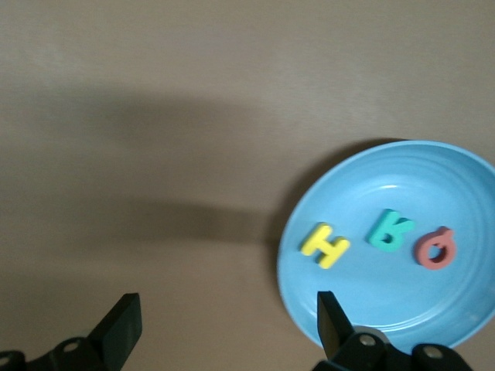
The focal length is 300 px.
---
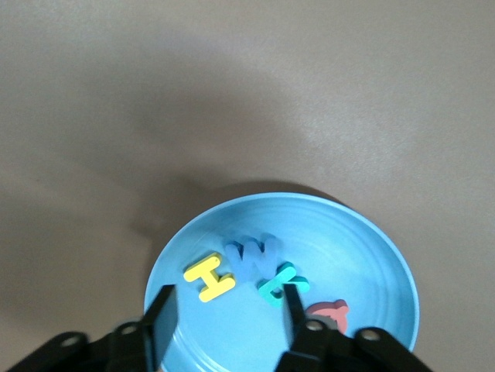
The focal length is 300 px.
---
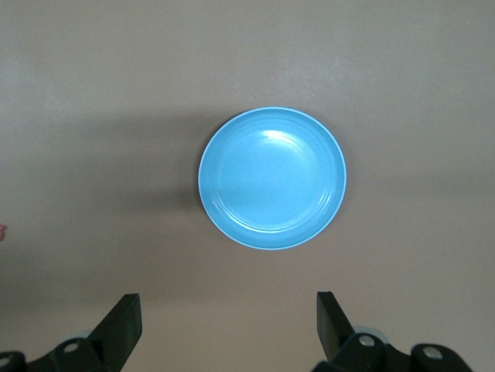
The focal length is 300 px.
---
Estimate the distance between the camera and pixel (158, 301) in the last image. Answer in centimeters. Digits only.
47.7
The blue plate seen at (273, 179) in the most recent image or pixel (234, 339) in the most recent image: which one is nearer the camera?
blue plate seen at (273, 179) in the most recent image
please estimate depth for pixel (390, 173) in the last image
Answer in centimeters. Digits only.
42.0
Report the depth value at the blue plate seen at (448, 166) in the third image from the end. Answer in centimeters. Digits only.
23.4
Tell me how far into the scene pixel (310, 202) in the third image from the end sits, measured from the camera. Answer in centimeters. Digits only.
23.1
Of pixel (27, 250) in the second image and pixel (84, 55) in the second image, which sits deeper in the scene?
pixel (27, 250) in the second image
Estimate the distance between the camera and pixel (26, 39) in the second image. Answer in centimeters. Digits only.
20.1
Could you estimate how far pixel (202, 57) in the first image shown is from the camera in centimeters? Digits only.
22.1
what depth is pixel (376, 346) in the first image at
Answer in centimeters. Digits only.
10.0
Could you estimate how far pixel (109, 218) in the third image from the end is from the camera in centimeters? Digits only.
24.9
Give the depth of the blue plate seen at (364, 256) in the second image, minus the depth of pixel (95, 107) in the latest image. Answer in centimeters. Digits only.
-17.8
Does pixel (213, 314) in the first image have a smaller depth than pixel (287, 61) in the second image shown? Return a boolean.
false
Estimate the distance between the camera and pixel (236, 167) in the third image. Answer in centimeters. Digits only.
41.4
